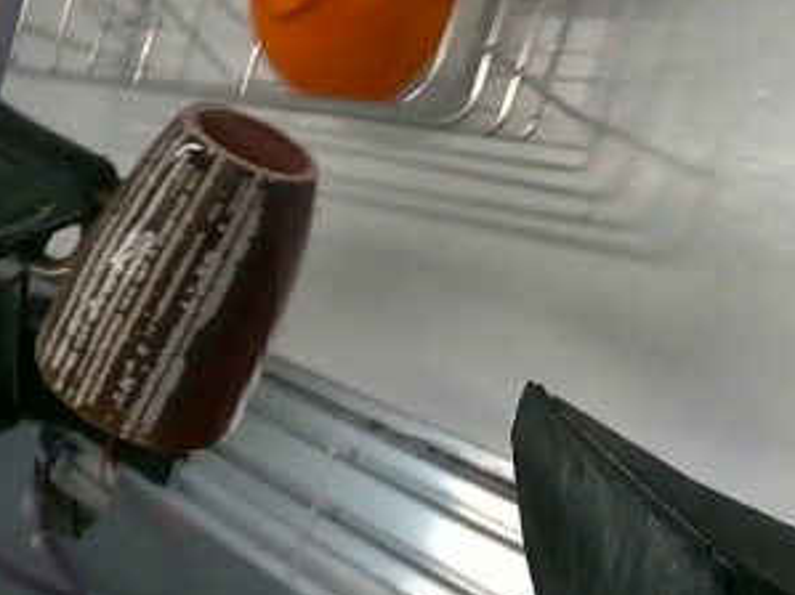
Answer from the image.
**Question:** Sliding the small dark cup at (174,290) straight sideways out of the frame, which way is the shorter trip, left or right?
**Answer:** left

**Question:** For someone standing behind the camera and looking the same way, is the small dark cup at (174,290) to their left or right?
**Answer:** left

